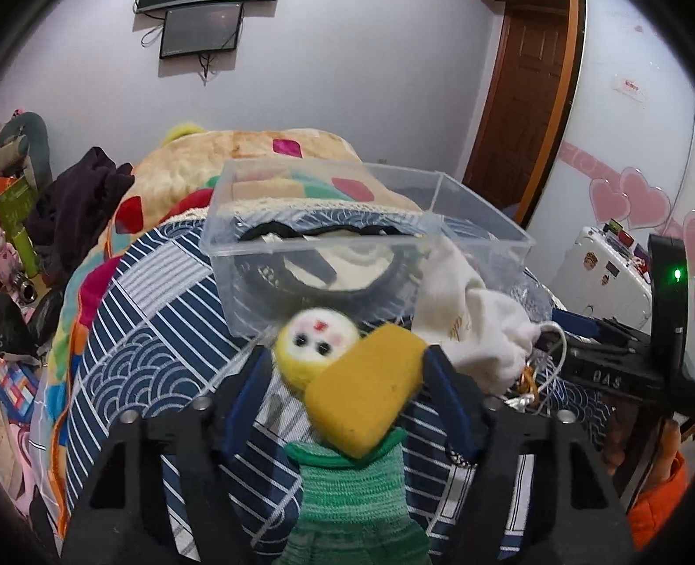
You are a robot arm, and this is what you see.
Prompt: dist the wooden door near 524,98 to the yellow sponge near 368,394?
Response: It's about 2.242 meters.

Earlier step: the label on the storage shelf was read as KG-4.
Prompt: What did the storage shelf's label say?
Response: It said KG-4.

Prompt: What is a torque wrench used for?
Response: It is used to tighten a bolt or nut to a specific torque.

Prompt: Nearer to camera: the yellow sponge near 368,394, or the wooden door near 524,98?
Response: Looks like the yellow sponge.

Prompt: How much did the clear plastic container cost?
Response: The photo can't tell us what the container cost.

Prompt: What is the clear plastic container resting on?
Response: The clear container is resting on the bed's blue patterned cover.

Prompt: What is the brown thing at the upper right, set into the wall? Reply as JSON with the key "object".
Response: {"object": "door"}

